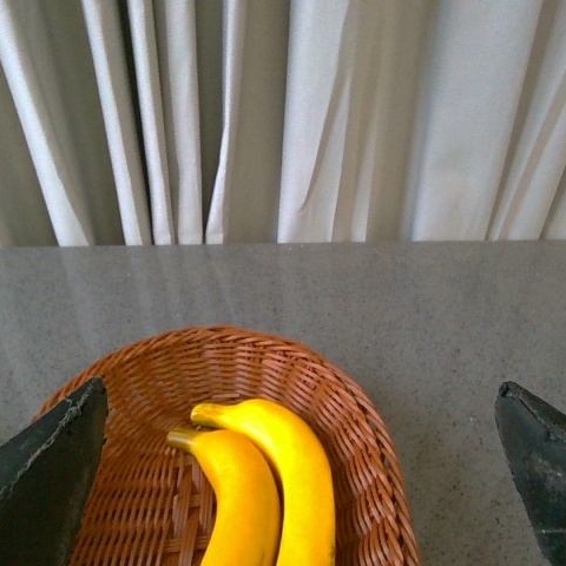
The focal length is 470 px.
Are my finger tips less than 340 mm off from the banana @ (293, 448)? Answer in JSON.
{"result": true}
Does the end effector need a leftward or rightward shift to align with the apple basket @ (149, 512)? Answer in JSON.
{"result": "left"}
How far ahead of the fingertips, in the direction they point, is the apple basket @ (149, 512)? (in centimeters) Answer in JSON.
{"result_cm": 11.7}
